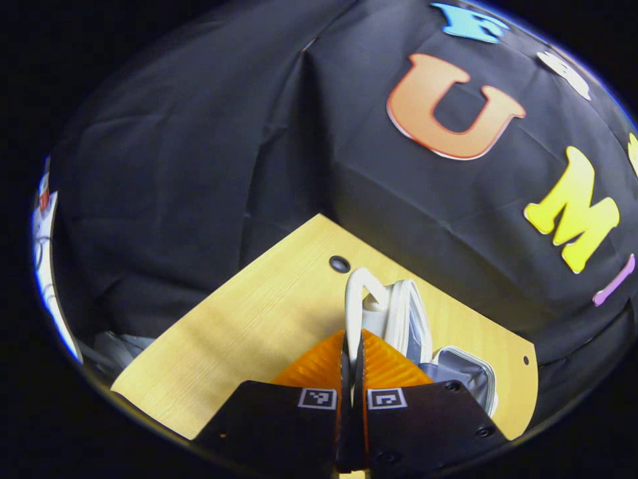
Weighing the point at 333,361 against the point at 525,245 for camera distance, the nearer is the point at 333,361.
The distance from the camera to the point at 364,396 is six centimetres.
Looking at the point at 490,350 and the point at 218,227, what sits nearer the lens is the point at 490,350.
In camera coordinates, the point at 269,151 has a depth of fifty-four centimetres.
